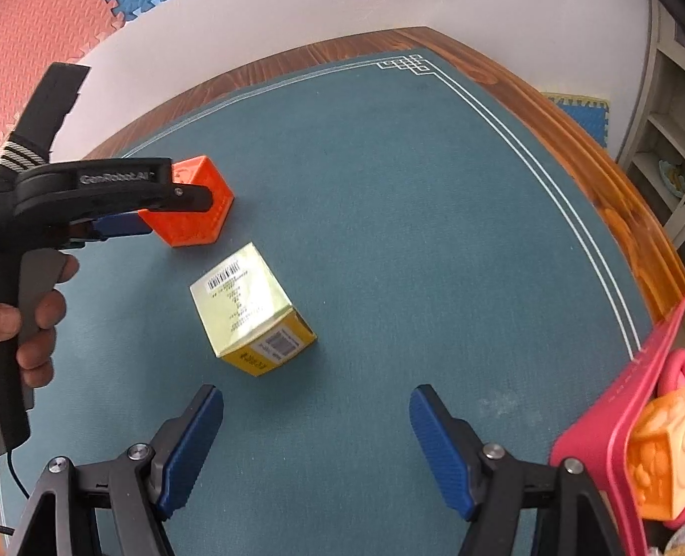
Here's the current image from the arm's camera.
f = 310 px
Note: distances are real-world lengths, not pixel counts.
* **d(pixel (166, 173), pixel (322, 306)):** 4.7 in
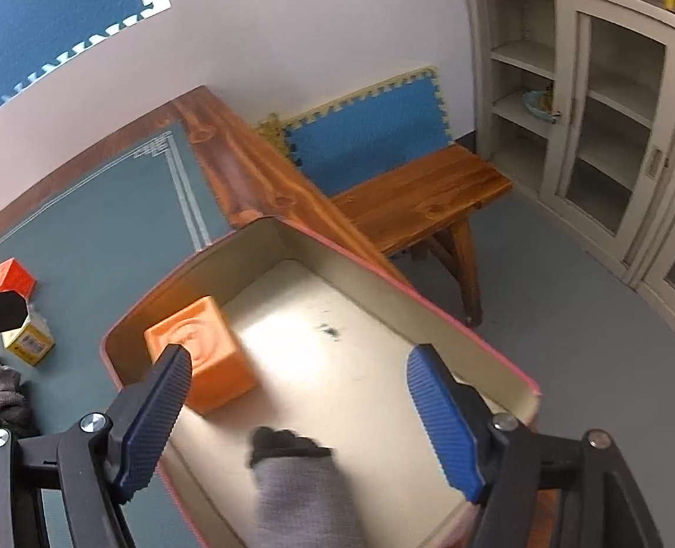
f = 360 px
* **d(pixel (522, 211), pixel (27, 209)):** 63.5 in
